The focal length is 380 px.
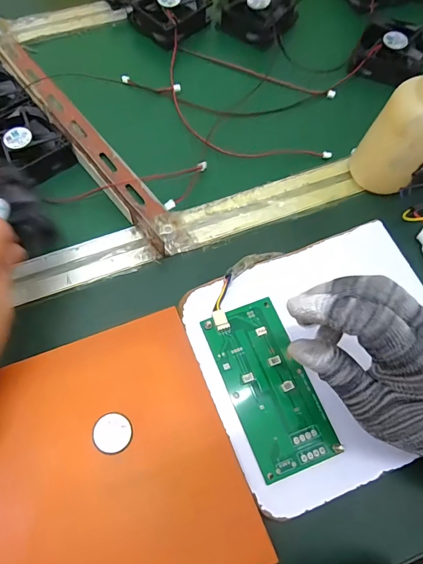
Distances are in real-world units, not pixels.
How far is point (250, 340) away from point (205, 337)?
38 mm

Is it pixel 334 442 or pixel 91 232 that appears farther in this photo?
pixel 91 232

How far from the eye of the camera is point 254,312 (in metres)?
0.330

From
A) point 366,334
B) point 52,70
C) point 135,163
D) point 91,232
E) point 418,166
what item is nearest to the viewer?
point 366,334

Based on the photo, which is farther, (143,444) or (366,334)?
(143,444)

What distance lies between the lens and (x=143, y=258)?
36.6cm

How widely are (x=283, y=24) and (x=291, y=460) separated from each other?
51.9 centimetres

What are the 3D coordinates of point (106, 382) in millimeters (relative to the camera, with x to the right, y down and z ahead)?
(-84, 81, 296)

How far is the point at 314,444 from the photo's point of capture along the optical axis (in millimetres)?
290

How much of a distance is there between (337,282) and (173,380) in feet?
0.492

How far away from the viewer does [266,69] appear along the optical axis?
51.9 centimetres

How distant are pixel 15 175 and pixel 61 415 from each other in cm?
20.7

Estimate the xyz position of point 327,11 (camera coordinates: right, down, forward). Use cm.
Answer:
(16.1, -37.6, 57.0)

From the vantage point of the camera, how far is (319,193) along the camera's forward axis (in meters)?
0.413

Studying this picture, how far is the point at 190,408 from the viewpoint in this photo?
0.297 metres

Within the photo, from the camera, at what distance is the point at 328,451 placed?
289mm

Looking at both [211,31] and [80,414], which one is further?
[211,31]

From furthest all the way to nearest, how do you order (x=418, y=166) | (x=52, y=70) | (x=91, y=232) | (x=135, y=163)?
1. (x=135, y=163)
2. (x=52, y=70)
3. (x=91, y=232)
4. (x=418, y=166)

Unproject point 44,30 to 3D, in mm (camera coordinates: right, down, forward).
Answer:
(-212, -316, 489)

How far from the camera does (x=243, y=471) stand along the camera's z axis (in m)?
0.281

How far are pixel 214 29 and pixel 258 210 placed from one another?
287 millimetres

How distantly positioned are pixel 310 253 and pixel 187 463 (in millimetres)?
211

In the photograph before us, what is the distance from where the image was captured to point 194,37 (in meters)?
0.533
